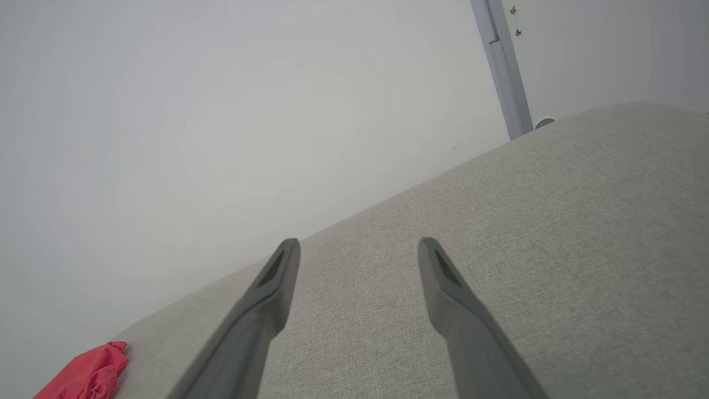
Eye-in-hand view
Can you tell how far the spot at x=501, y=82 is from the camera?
53.5 cm.
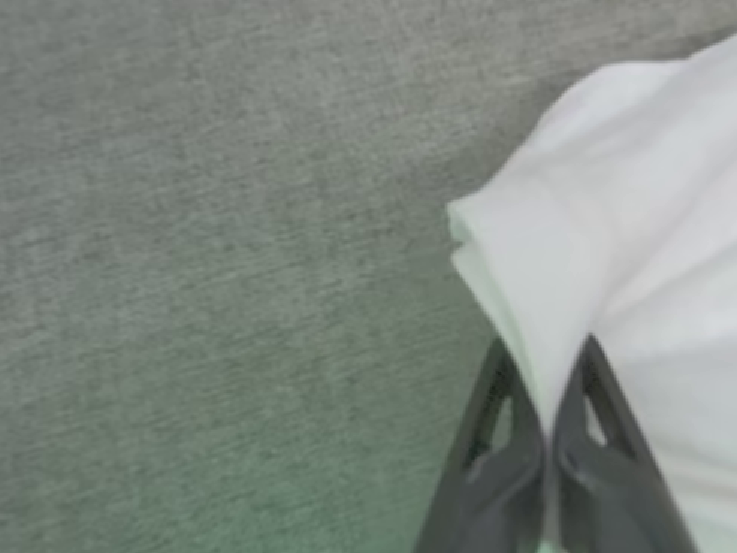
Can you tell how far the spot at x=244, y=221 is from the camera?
14.0 cm.
